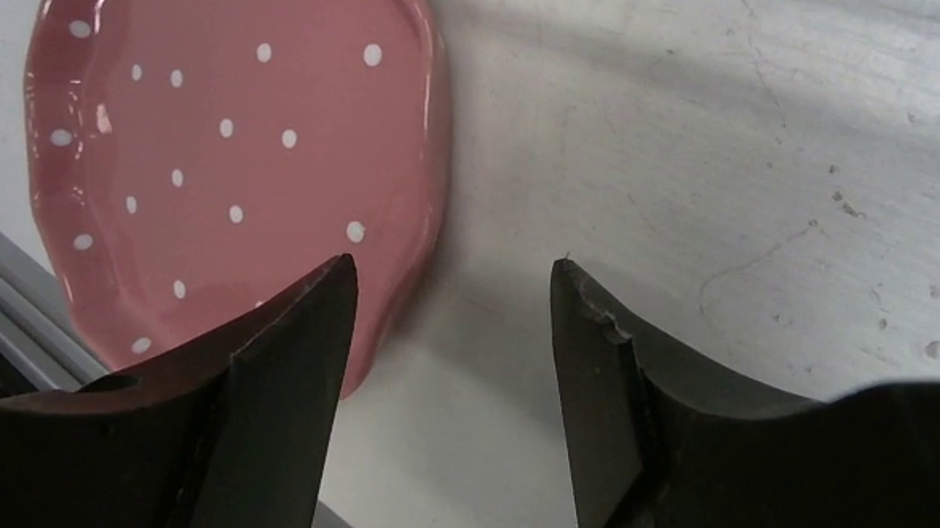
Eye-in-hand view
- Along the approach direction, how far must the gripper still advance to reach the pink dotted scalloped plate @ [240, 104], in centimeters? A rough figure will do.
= 8
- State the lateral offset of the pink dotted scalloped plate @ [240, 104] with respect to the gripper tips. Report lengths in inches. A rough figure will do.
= left by 3
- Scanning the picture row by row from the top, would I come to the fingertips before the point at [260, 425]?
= yes
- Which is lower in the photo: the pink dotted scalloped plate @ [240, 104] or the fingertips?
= the fingertips
